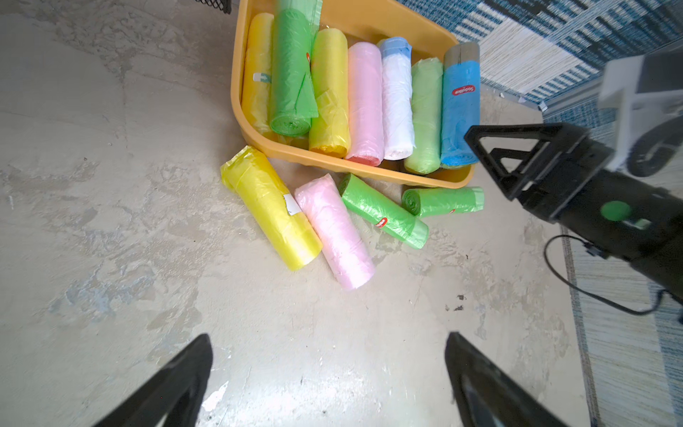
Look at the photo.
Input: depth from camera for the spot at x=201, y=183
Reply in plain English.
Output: 10.7 inches, roughly.
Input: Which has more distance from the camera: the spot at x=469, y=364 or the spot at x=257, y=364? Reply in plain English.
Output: The more distant is the spot at x=257, y=364.
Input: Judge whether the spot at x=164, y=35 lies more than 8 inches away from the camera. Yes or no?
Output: yes
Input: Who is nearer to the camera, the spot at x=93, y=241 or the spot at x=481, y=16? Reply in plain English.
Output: It looks like the spot at x=93, y=241 is nearer.
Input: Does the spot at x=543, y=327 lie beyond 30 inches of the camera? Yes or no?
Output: no
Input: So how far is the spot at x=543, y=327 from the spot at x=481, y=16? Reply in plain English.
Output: About 22.0 inches, straight-line.
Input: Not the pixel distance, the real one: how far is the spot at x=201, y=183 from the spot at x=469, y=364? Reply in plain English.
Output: Around 11.2 inches.
